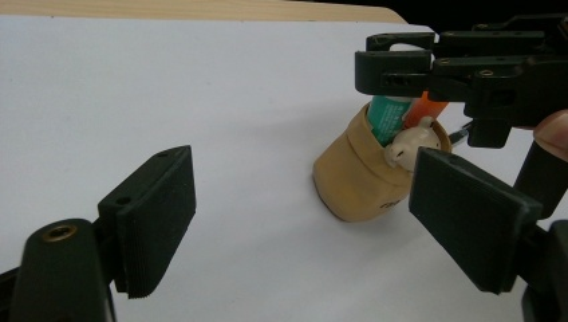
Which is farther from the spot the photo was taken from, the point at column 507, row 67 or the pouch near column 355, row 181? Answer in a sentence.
Between the point at column 507, row 67 and the pouch near column 355, row 181, the more distant from the lens is the pouch near column 355, row 181.
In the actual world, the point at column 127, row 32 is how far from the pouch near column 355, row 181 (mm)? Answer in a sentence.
A straight line from the point at column 127, row 32 to the pouch near column 355, row 181 would be 272 mm long.
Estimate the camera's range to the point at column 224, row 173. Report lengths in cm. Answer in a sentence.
The camera sees the point at column 224, row 173 at a depth of 23.4 cm.
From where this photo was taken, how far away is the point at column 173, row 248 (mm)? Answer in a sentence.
The distance from the camera to the point at column 173, row 248 is 85 mm.
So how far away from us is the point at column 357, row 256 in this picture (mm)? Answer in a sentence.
The point at column 357, row 256 lies at roughly 225 mm from the camera.
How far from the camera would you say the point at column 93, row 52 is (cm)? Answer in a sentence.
The distance between the lens and the point at column 93, row 52 is 26.6 cm.
